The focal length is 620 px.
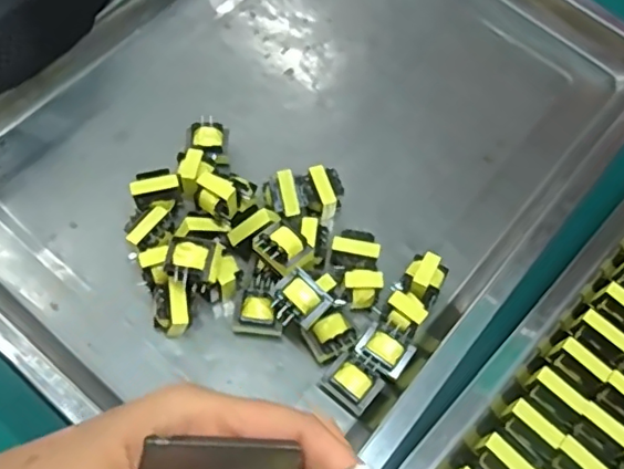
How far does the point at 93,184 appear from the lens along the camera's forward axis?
34.6 centimetres

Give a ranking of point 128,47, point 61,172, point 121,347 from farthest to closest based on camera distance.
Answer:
point 128,47, point 61,172, point 121,347

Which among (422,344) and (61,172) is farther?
(61,172)

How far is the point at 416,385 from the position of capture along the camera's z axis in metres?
0.284

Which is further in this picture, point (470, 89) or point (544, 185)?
point (470, 89)

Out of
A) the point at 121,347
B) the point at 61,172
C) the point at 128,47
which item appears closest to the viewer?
the point at 121,347

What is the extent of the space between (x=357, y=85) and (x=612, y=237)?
0.570ft

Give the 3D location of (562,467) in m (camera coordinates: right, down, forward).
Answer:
(0.110, 0.102, 0.273)

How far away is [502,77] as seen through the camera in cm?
40.2

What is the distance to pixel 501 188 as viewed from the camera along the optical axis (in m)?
0.361

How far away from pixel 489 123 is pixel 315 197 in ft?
0.420

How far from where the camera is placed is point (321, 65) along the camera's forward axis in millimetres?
396

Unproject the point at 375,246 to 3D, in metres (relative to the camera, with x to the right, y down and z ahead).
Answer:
(0.033, 0.006, 0.319)

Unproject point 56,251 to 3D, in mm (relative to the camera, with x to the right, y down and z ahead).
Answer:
(-134, 9, 327)

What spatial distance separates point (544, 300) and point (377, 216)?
9.9 centimetres

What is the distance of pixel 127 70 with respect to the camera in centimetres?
37.6

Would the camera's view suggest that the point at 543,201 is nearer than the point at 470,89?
Yes

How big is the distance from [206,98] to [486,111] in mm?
173

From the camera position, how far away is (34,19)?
339 mm

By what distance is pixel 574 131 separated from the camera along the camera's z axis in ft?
1.245

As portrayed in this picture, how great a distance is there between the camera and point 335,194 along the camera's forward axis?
33.6cm

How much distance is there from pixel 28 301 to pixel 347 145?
0.195m

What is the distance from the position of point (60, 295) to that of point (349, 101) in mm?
203
